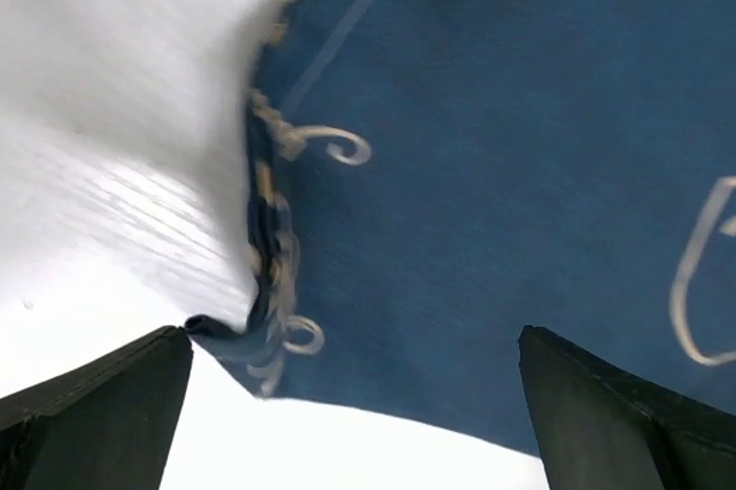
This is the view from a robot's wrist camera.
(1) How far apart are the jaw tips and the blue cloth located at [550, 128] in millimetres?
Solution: 108
